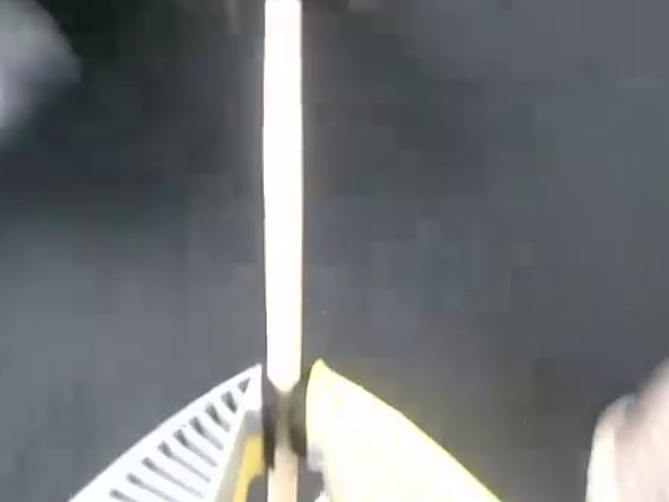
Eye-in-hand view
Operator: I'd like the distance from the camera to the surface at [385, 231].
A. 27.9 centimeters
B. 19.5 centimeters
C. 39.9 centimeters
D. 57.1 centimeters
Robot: A
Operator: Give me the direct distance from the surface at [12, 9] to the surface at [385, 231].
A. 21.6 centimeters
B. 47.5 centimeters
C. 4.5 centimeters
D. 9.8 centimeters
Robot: A
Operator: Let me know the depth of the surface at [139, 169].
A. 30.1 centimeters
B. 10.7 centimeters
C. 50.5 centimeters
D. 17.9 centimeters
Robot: A
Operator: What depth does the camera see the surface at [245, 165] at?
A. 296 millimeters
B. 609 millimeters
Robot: A
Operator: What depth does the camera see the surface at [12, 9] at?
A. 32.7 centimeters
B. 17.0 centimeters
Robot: A
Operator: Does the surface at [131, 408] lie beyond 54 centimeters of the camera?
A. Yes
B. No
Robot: B
